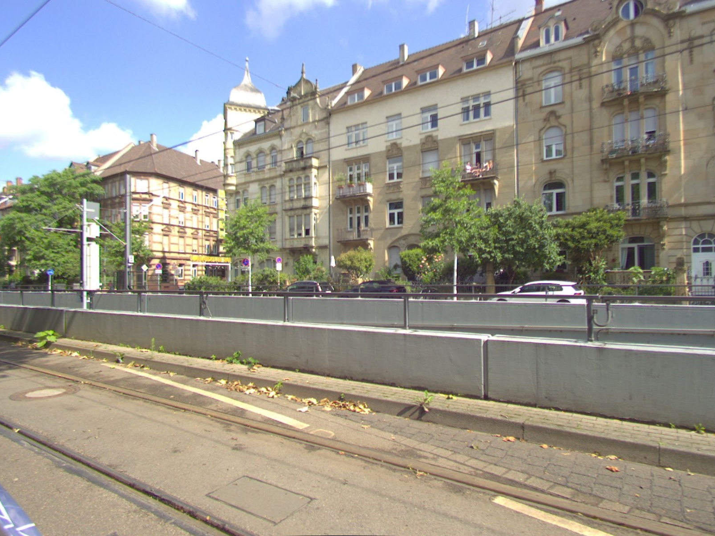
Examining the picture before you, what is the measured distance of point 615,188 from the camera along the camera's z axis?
27860 millimetres

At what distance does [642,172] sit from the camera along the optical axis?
26.9 m

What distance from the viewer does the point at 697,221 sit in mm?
25471

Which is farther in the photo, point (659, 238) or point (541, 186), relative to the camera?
point (541, 186)

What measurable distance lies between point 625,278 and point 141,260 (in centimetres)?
3853

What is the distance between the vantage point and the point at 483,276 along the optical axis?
30.2 meters

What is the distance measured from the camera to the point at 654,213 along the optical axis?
2636 cm

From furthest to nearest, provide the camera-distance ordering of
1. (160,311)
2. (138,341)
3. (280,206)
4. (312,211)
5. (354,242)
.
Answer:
(280,206), (312,211), (354,242), (160,311), (138,341)

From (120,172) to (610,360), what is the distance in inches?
2549

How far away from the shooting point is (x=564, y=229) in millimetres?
27460

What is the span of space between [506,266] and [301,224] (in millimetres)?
20738

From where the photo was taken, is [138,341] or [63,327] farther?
[63,327]

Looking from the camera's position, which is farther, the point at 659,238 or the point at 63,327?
the point at 659,238

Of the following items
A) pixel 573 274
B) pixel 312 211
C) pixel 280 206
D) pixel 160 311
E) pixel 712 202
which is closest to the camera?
pixel 160 311

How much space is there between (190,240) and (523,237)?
53636mm

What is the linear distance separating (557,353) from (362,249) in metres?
26.8

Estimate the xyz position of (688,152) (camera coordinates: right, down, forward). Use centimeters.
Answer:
(1864, -633, 2578)

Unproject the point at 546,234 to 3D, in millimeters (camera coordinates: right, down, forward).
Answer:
(9934, -1737, 23877)

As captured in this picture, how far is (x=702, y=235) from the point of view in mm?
25509

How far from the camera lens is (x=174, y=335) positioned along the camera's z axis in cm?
784

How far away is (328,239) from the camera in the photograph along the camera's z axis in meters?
39.8

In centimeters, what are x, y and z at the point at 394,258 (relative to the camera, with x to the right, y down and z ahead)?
(302, -73, 3655)

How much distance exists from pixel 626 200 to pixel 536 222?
7.34 meters
